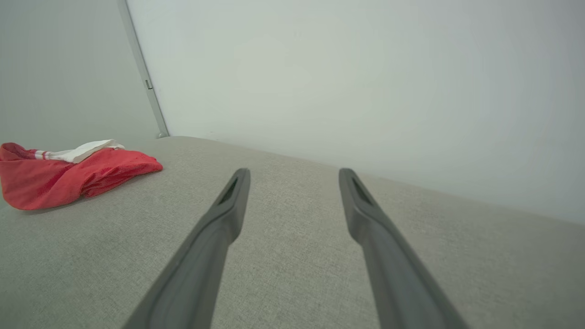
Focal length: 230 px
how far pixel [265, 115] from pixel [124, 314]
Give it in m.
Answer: My estimate is 0.573 m.
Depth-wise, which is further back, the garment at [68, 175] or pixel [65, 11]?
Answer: Pixel [65, 11] is deeper.
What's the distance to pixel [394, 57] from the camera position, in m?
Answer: Pixel [394, 57] sits about 0.474 m away.
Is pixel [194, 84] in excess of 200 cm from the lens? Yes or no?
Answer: no
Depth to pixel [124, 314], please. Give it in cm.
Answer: Maybe 21.6 cm.
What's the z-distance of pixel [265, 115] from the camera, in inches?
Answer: Looks like 27.4 in.
